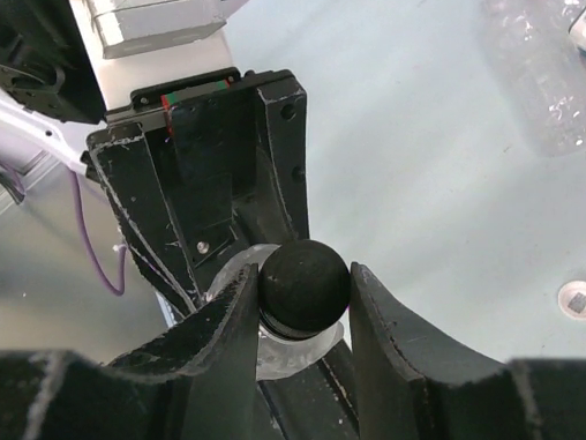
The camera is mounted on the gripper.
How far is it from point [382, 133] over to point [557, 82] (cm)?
18
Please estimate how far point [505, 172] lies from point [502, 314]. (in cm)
14
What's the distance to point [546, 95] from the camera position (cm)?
43
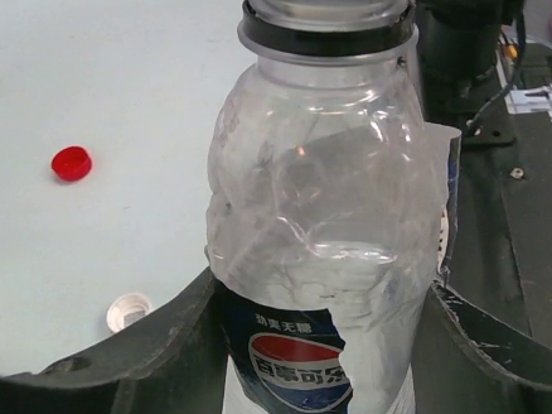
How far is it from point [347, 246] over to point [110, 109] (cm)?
45
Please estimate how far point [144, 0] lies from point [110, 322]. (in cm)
42
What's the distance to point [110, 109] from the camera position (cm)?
50
